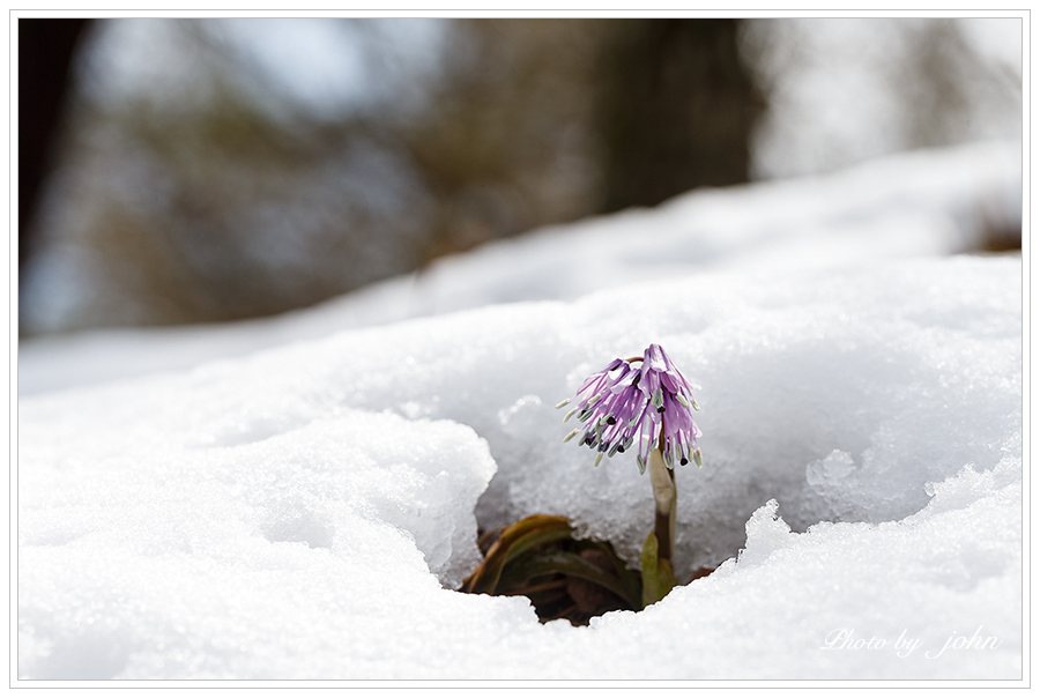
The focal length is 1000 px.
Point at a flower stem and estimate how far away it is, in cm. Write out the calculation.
Position in the image: (663, 504)
Edge pixels: (659, 448), (668, 561)
Apparent size = √((668 − 659)² + (561 − 448)²) = 113 px
Actual size ≈ 3.3 cm
Distance = focal length × actual size / apparent size = 1000 × 3.3 / 113 = 29.2 cm
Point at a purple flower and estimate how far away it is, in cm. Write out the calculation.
Position in the image: (638, 410)
Edge pixels: (557, 405), (696, 424)
Apparent size = √((696 − 557)² + (424 − 405)²) = 140 px
Actual size ≈ 3.9 cm
Distance = focal length × actual size / apparent size = 1000 × 3.9 / 140 = 27.9 cm
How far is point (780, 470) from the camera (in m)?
0.33
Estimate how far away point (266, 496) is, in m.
0.29
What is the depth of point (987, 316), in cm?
35.2
